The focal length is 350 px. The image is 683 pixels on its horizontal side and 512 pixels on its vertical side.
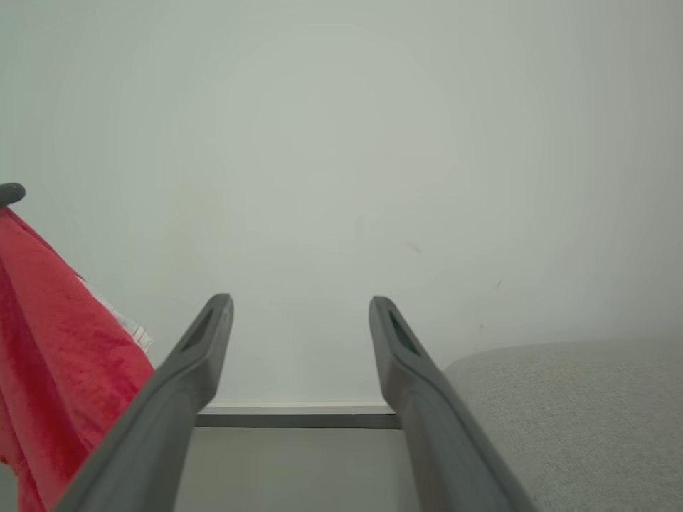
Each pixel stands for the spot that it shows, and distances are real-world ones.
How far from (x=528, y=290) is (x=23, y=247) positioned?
30.17 inches

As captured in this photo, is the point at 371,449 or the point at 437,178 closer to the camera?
the point at 437,178

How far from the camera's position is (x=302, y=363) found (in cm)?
77.0

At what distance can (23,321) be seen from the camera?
0.580 ft

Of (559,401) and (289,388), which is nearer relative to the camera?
(559,401)

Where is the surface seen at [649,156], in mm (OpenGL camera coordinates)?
(528, 170, -644)

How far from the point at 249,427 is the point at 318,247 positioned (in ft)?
1.598

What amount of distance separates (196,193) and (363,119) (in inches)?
13.73

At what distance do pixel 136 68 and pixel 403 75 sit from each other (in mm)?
482

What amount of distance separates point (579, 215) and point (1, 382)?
81.4cm

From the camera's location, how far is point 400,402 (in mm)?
83

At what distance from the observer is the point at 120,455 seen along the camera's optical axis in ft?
0.179

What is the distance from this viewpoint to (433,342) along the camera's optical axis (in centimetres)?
74.8

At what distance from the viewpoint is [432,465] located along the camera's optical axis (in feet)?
0.210

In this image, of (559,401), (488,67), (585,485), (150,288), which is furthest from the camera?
(150,288)

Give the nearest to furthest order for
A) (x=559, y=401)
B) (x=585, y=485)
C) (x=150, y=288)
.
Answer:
(x=585, y=485) < (x=559, y=401) < (x=150, y=288)

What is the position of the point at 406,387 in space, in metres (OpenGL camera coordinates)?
(0.015, -0.030, -0.081)

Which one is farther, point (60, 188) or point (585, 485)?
point (60, 188)

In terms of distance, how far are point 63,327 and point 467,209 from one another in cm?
64.3

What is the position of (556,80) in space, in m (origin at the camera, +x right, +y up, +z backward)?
(0.351, 0.289, -0.619)

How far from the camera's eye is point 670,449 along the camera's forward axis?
0.947 feet

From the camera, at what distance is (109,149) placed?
663 mm

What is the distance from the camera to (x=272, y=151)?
25.96 inches
